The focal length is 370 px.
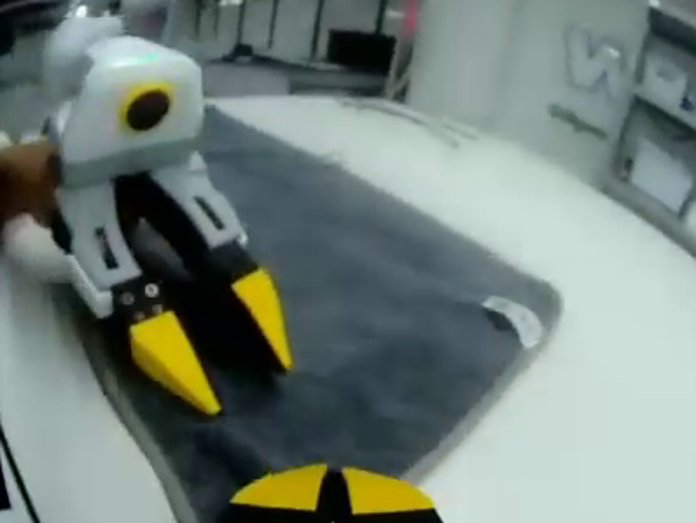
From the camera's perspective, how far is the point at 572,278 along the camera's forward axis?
353mm

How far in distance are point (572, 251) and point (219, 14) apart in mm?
6735

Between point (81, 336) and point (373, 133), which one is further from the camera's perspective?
point (373, 133)

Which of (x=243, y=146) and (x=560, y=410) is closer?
(x=560, y=410)

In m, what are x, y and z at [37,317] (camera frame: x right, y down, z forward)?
(-0.199, 0.031, 0.174)

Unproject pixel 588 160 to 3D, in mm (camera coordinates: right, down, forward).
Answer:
(1721, -763, 2182)

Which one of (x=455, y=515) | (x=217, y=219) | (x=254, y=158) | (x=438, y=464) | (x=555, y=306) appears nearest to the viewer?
(x=455, y=515)

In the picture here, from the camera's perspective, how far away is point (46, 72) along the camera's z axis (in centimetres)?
12.0

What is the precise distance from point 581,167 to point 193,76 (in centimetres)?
279.6

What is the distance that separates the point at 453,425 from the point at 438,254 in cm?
18.1

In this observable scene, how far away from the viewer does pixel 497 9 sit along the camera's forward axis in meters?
2.089

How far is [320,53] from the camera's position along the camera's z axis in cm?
421.3

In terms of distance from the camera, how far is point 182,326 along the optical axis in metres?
0.146

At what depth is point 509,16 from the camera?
2.060 m

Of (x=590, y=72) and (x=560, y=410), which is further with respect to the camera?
(x=590, y=72)

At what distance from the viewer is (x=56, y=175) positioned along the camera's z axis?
0.468 ft

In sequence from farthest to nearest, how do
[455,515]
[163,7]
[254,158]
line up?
[163,7]
[254,158]
[455,515]

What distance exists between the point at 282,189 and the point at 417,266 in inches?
6.86

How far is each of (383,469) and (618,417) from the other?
184mm

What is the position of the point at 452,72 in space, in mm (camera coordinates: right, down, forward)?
(814, -1466, 2520)

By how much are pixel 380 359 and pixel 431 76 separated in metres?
2.950

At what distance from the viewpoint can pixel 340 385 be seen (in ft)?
0.606

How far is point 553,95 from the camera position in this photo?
2214mm
